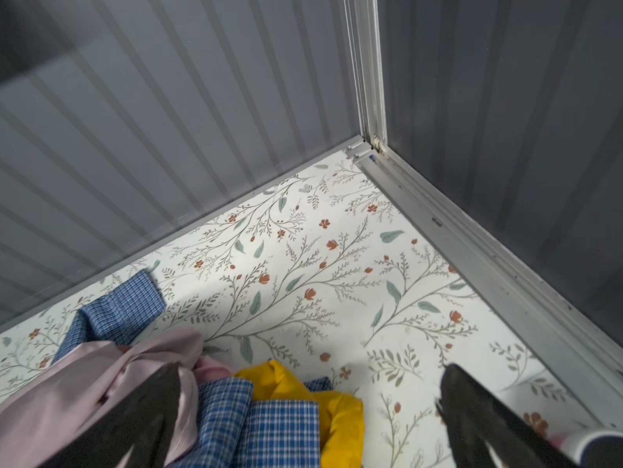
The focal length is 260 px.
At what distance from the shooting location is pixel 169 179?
45.3 cm

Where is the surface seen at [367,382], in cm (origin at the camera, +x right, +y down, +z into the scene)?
(5.6, 13.8, 26.5)

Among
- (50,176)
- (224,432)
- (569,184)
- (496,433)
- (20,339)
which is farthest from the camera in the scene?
(20,339)

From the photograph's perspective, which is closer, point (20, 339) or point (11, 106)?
point (11, 106)

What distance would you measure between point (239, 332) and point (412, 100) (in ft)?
1.29

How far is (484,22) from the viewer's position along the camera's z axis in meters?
0.24

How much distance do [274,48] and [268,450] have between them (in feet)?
1.47

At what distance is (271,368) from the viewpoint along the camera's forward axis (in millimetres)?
240

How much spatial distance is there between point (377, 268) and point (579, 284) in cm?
20.3

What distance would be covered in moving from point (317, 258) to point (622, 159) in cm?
29.3

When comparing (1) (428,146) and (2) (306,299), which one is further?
(1) (428,146)

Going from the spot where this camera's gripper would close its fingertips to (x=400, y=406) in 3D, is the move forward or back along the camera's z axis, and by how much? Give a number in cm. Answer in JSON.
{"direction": "forward", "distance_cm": 15.1}

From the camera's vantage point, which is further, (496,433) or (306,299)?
(306,299)

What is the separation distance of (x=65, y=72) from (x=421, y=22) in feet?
1.43

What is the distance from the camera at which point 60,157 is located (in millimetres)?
373

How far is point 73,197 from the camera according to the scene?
414 millimetres

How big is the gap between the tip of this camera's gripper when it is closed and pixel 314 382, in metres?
0.18

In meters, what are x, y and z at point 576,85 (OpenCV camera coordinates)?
(0.199, -0.104, 0.194)

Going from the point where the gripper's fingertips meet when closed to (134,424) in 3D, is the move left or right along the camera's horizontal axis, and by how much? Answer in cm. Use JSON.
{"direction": "left", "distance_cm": 4.5}

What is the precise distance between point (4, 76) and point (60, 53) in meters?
0.07

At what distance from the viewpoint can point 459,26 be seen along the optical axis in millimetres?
260

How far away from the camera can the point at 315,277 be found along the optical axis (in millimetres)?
351

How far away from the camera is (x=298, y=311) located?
0.33m

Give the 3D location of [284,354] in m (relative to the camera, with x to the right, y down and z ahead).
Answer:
(-0.031, 0.129, 0.305)

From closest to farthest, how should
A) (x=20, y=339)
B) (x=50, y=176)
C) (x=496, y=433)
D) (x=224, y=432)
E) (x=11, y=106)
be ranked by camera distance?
(x=496, y=433)
(x=224, y=432)
(x=11, y=106)
(x=50, y=176)
(x=20, y=339)

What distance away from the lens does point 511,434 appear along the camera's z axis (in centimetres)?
6.7

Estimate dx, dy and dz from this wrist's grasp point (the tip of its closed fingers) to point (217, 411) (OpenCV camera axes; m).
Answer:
(-0.065, 0.069, 0.092)
